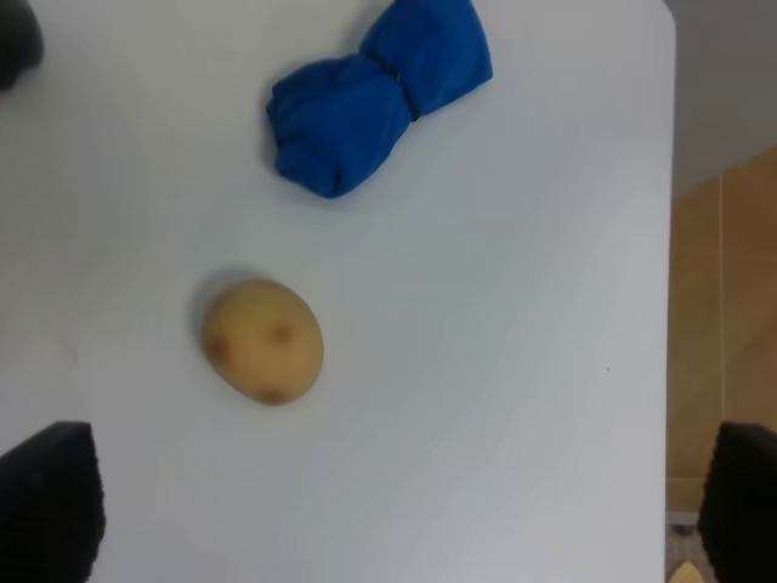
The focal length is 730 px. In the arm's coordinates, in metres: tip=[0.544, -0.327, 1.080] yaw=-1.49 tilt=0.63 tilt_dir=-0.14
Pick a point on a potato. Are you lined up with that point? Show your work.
Potato: at (262, 343)
Going straight down, the gripper lands at: (308, 469)
Error right in the picture ≈ -0.029 m
Error up in the picture ≈ 0.068 m
Picture right, in the arm's axes = (cos(yaw), sin(yaw)) = (cos(-1.49), sin(-1.49)) = (0.081, -0.997)
Picture up, in the arm's axes = (-sin(yaw), cos(yaw)) = (0.997, 0.081)
Move = error right * picture right + error up * picture up = -0.029 * (0.081, -0.997) + 0.068 * (0.997, 0.081) = (0.065, 0.034) m
Goal = tip + move = (0.544, -0.327) + (0.065, 0.034) = (0.609, -0.293) m
Distance to move = sqrt(0.065^2 + 0.034^2) = 0.073 m
Lined up (within 0.02 m)? 0.073 >= 0.02, so no
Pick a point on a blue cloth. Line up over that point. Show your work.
Blue cloth: at (338, 112)
Going straight down, the gripper lands at: (308, 469)
Error right in the picture ≈ 0.011 m
Error up in the picture ≈ 0.203 m
Picture right, in the arm's axes = (cos(yaw), sin(yaw)) = (cos(-1.49), sin(-1.49)) = (0.081, -0.997)
Picture up, in the arm's axes = (-sin(yaw), cos(yaw)) = (0.997, 0.081)
Move = error right * picture right + error up * picture up = 0.011 * (0.081, -0.997) + 0.203 * (0.997, 0.081) = (0.203, 0.005) m
Goal = tip + move = (0.544, -0.327) + (0.203, 0.005) = (0.747, -0.322) m
Distance to move = sqrt(0.203^2 + 0.005^2) = 0.203 m
Lined up already (within 0.02 m)? 0.203 >= 0.02, so no
